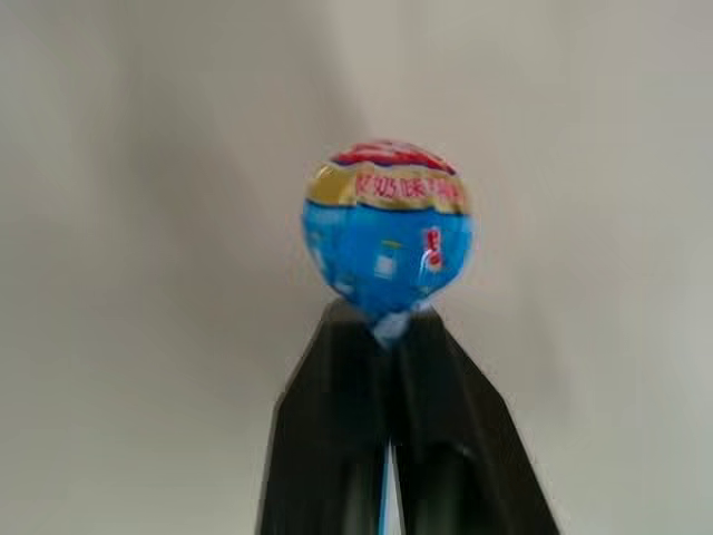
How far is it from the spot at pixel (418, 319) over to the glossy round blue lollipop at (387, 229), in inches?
0.7 in
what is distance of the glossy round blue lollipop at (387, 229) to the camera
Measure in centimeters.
6.9 cm
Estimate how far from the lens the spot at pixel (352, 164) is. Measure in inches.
2.9 in
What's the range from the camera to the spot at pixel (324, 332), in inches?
2.8 in
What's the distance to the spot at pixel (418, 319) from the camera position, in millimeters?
75 mm
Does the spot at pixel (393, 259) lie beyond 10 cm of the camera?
no
